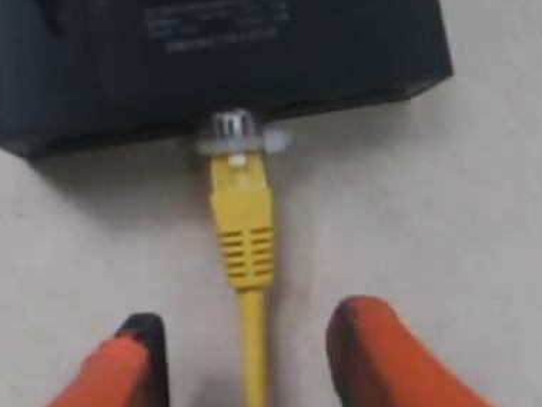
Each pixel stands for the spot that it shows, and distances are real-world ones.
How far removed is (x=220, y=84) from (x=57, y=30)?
2.9 centimetres

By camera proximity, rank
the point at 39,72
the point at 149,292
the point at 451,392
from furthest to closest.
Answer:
the point at 149,292 → the point at 39,72 → the point at 451,392

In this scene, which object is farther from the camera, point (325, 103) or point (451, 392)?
point (325, 103)

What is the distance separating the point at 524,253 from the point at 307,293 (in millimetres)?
49

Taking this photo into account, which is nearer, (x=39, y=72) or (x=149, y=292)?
(x=39, y=72)

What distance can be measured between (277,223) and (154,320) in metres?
0.042

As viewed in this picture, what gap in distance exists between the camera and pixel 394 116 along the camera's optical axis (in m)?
0.153

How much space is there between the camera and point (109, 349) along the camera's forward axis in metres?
0.102

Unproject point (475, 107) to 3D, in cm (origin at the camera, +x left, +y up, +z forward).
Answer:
(-4.5, 2.1, 15.6)

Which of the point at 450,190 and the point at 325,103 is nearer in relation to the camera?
the point at 325,103

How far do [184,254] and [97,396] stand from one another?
56mm

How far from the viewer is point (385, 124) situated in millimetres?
152

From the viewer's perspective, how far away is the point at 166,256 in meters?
0.143

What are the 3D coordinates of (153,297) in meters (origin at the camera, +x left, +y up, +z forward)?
(0.024, -0.019, 0.142)

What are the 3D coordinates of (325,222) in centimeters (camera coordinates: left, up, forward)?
(-1.2, -0.4, 14.8)

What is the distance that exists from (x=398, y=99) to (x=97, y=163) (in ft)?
0.209

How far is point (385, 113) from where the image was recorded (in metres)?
0.152

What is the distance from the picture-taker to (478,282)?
6.02 inches

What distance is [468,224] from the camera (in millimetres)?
153

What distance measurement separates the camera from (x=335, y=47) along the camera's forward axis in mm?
126

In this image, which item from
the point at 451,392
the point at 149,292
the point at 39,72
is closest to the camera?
the point at 451,392

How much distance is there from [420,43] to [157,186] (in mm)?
59

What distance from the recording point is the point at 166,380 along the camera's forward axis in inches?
4.38
